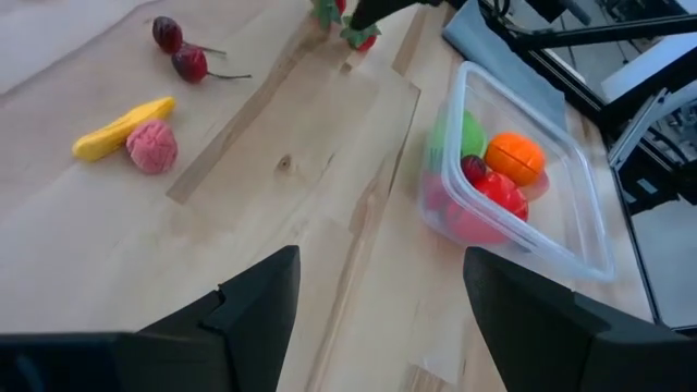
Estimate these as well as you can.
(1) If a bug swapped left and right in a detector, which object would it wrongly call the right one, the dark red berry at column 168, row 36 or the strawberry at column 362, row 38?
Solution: the dark red berry
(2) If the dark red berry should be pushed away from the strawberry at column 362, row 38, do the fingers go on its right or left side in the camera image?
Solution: right
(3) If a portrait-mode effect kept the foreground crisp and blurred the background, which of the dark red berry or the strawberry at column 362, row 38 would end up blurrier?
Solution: the strawberry
